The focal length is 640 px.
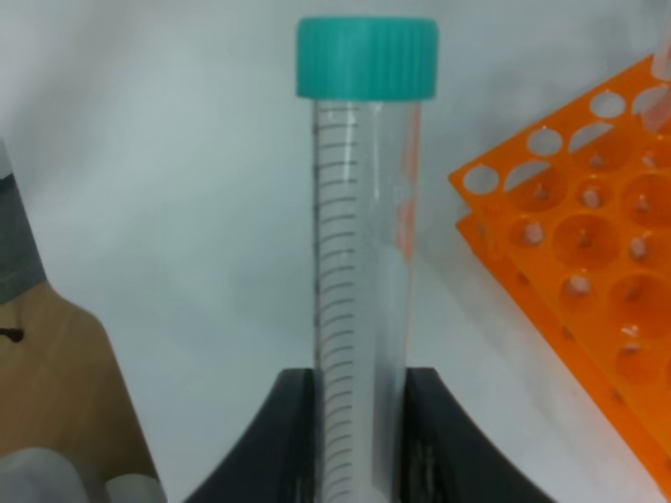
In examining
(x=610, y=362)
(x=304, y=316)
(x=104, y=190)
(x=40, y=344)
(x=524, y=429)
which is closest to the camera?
(x=610, y=362)

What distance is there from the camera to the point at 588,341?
0.874 ft

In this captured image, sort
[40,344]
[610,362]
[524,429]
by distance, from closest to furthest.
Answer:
[610,362] → [524,429] → [40,344]

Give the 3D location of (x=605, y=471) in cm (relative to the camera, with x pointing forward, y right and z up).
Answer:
(29.5, 12.2, -10.0)

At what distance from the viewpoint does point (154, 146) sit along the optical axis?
0.42m

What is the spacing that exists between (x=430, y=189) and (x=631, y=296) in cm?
13.2

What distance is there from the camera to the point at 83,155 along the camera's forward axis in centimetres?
43.1

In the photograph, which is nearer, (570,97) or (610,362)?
(610,362)

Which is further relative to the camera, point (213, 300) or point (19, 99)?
point (19, 99)

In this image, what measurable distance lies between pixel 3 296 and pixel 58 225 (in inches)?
45.06

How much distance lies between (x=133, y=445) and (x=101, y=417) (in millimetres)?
91

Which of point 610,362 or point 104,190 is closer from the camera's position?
point 610,362

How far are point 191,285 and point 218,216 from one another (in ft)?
0.15

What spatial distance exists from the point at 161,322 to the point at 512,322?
197 millimetres

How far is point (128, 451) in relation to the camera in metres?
1.16

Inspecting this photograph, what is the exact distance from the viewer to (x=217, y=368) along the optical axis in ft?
1.16

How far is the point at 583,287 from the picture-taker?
10.68 inches

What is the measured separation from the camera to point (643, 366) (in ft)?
0.87

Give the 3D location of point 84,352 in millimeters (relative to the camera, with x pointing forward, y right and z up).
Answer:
(1258, -495, -196)

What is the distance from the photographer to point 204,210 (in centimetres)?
39.4

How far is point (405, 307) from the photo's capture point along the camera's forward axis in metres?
0.34

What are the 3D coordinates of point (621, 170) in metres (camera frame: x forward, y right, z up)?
(0.282, 0.124, 0.036)

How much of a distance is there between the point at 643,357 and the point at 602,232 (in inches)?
2.19
